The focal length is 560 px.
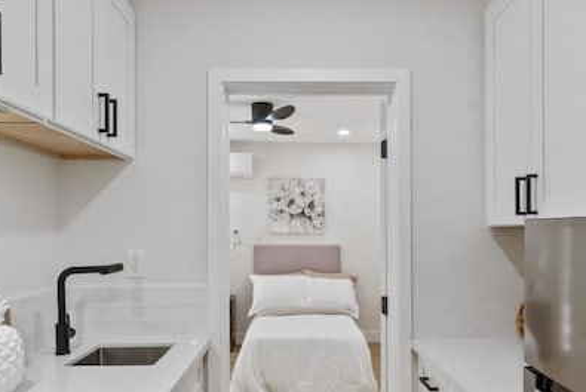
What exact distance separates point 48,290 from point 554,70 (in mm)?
2034

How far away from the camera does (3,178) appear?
1943mm

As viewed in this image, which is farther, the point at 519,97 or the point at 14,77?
the point at 519,97

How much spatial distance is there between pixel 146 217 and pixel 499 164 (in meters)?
1.48

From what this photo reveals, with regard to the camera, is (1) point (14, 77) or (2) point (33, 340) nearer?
(1) point (14, 77)

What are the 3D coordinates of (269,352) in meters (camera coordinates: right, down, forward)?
(-0.18, 1.20, 4.19)

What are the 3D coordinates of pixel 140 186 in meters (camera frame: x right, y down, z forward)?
(-0.65, -0.04, 2.41)

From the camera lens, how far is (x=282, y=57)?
95.9 inches

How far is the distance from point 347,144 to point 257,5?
4.12 metres

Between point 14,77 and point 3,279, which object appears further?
point 3,279

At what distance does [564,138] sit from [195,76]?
4.85ft

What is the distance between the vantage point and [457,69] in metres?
2.45

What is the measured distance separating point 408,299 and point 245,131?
3.70m

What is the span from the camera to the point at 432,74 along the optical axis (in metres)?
2.44

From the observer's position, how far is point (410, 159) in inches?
94.9

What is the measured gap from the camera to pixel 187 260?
2.38m

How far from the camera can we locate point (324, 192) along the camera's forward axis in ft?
21.1

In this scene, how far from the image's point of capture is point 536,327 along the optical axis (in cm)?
130

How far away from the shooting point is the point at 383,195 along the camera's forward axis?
2.62m

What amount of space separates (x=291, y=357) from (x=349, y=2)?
2.69 m

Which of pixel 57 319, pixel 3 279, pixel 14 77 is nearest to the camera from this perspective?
pixel 14 77

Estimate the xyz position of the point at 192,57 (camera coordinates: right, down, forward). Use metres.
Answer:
(-0.43, -0.59, 2.44)

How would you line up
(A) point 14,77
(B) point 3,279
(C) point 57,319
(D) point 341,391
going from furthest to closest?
(D) point 341,391, (C) point 57,319, (B) point 3,279, (A) point 14,77
